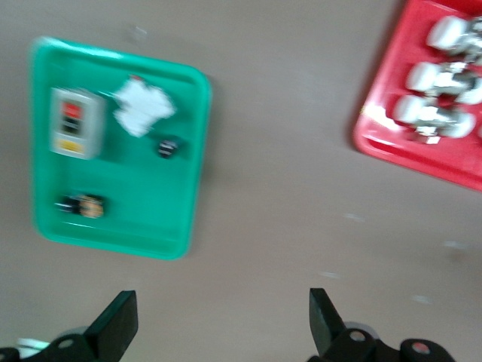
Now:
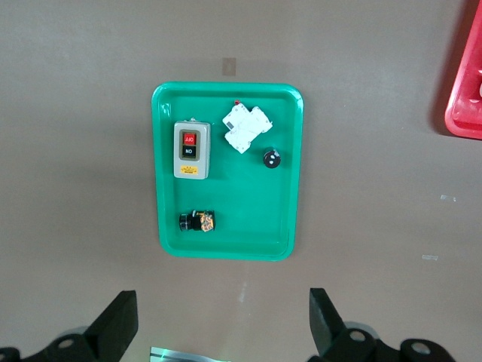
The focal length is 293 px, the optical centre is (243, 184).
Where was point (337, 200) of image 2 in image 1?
[241, 203]
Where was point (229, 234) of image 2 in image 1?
[120, 225]
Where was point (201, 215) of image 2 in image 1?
[87, 199]
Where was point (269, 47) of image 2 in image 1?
[182, 21]
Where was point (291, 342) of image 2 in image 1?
[181, 346]
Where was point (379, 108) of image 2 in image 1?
[295, 112]
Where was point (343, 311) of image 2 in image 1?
[237, 319]
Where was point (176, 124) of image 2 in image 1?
[55, 91]
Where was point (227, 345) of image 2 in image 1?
hidden
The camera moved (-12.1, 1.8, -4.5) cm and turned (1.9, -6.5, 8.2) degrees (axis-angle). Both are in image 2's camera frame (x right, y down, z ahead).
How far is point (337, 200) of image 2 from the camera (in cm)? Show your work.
Match in image 1: (241, 203)
Lens distortion: small
Corrected for the turn = (241, 203) rotated by (-1.9, 6.5, -8.2) degrees = (278, 211)
Parallax in x = 278 - 337 = -59 px
Pixels from centre = 278 - 243 = 35 px
Depth = (focal length * move right - pixels from centre * move ahead) / parallax = (293 * (-12.1) - 35 * (-4.5)) / (-59) = (-3545.3 - (-157.5)) / (-59) = -3387.8 / (-59) = 57.4 cm
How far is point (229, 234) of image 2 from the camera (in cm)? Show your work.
Match in image 1: (120, 225)
Lens distortion: small
Corrected for the turn = (120, 225) rotated by (-1.9, 6.5, -8.2) degrees = (164, 247)
Parallax in x = 164 - 229 = -65 px
Pixels from centre = 164 - 243 = -79 px
Depth = (focal length * move right - pixels from centre * move ahead) / parallax = (293 * (-12.1) - (-79) * (-4.5)) / (-65) = (-3545.3 - 355.5) / (-65) = -3900.8 / (-65) = 60.0 cm
